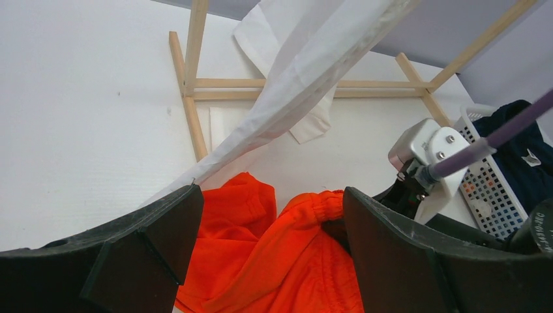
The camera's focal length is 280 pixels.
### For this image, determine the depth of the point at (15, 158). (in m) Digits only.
0.320

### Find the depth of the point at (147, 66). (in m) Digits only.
0.454

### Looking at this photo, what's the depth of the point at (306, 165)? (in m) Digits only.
0.475

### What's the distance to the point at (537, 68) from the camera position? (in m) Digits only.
0.741

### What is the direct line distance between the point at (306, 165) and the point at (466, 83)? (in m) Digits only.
0.763

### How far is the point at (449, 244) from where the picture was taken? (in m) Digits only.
0.071

